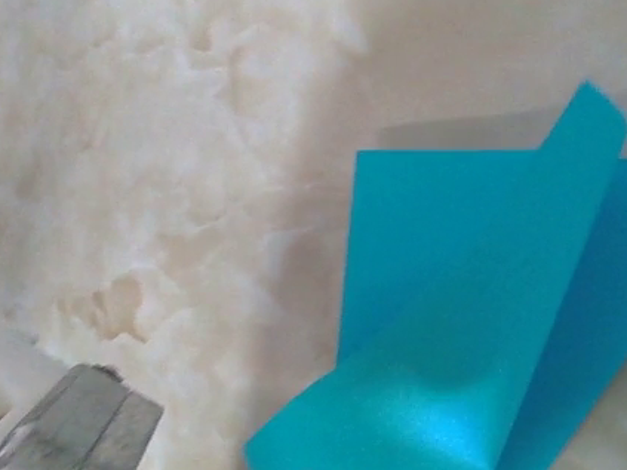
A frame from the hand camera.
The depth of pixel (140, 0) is 240mm.
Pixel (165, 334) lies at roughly 215mm from the camera.
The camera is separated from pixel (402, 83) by 151mm.
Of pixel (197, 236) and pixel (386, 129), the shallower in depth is pixel (386, 129).
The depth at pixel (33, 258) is 299mm.
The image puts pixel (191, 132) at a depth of 210mm.
